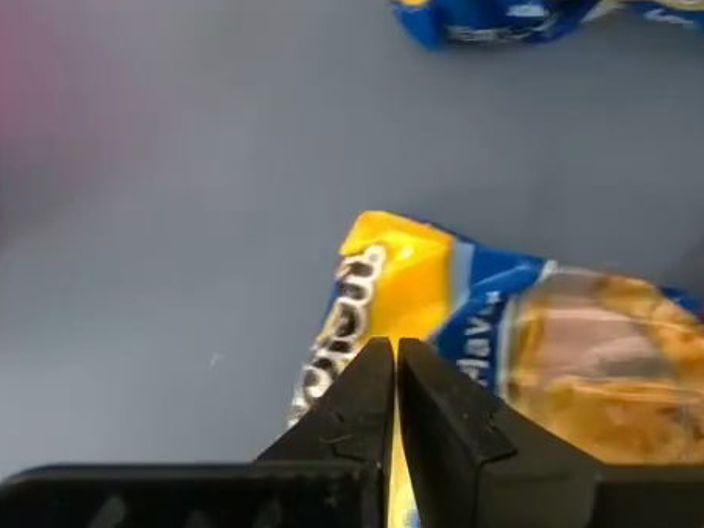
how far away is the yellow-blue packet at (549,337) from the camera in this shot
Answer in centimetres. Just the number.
10.2
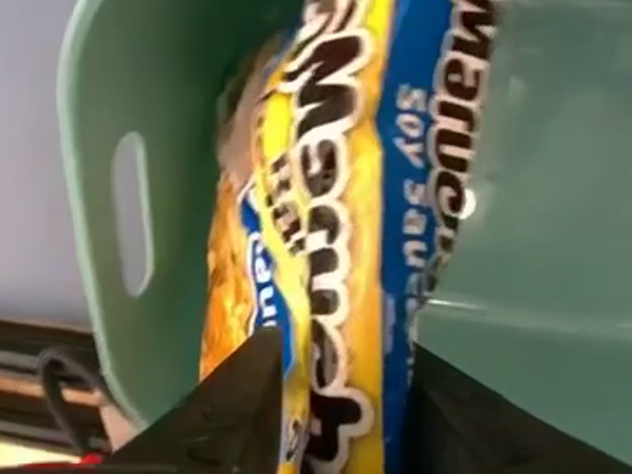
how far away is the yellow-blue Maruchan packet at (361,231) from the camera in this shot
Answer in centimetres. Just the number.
7.5
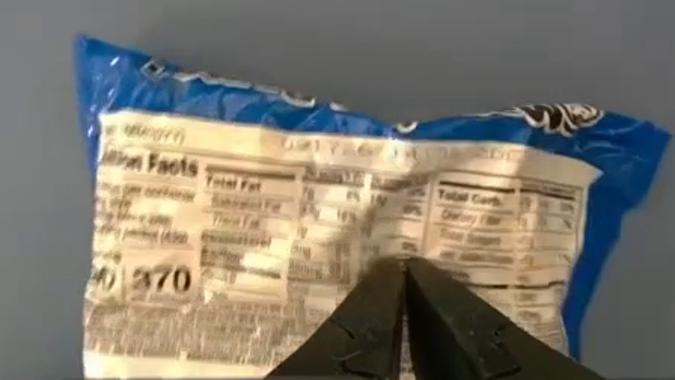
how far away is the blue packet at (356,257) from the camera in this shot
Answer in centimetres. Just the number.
10.4
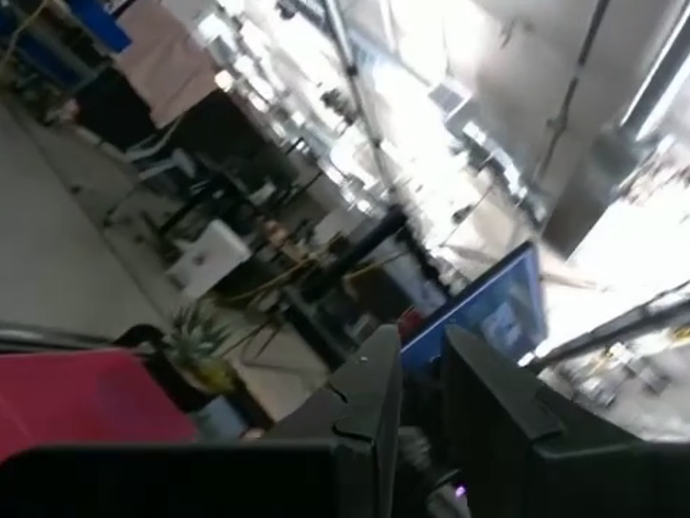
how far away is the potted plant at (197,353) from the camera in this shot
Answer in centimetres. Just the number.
59.8
